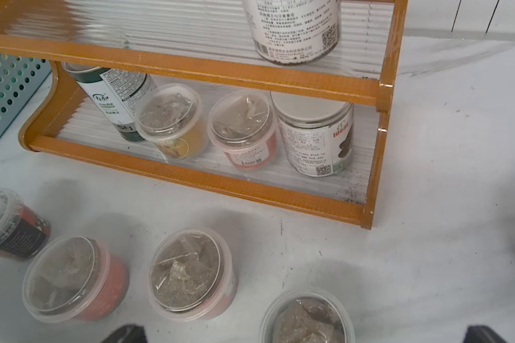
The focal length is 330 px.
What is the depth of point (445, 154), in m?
0.41
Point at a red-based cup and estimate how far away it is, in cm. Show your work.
Position in the image: (75, 279)
Endpoints: (73, 235), (76, 318)
Apparent size = sqrt((76 - 73)^2 + (318 - 235)^2) = 83 px
True size ≈ 7.6 cm
Depth = focal length * true size / apparent size = 330 * 7.6 / 83 = 30.2 cm
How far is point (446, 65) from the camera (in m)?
0.48
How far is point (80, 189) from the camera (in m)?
0.44
